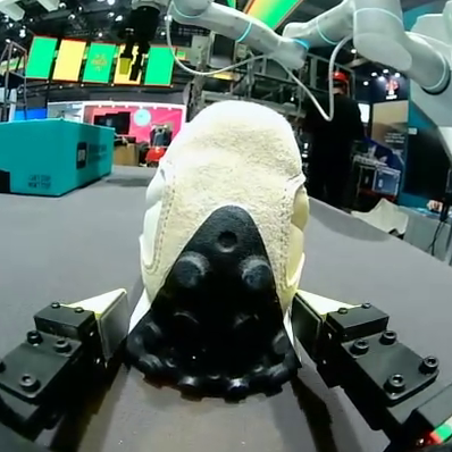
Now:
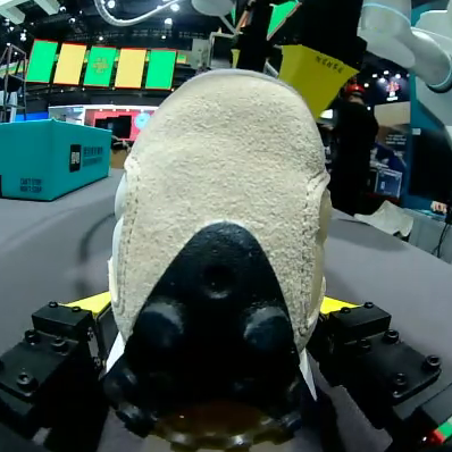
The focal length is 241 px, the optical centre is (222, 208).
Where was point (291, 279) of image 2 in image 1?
[273, 245]
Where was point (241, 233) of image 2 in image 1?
[241, 212]
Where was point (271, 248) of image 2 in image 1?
[260, 222]
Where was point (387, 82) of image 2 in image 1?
[387, 80]
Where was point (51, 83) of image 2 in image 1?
[50, 79]
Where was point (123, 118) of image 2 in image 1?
[122, 115]
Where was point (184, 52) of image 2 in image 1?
[184, 49]
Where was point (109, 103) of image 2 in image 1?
[108, 100]
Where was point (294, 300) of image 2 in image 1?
[276, 260]
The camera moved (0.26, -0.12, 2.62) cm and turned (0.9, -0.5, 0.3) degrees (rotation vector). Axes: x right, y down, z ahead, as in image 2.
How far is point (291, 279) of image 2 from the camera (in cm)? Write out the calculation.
In image 1: (273, 245)
Lens distortion: too large to triangulate
Estimated depth: about 5.2 cm
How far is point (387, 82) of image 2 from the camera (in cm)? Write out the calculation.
In image 1: (387, 80)
Lens distortion: too large to triangulate
Estimated depth: about 393.7 cm
